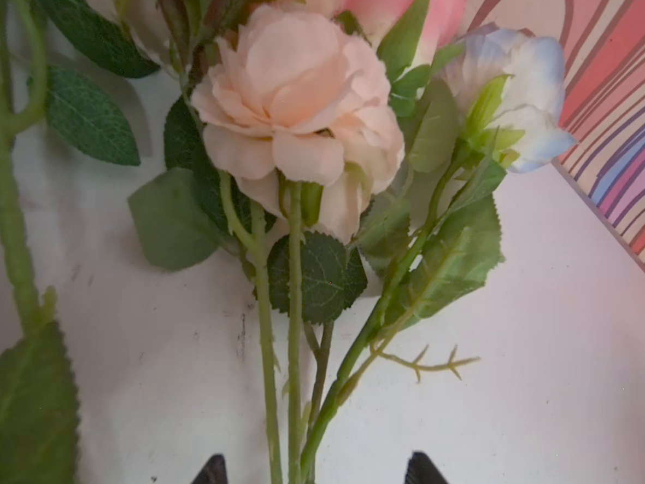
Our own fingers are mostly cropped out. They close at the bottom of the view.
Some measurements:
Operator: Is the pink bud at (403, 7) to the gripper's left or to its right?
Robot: right
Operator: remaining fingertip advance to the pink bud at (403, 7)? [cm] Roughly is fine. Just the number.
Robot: 12
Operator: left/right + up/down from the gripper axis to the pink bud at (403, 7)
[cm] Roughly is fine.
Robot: 4 to the right and 11 up
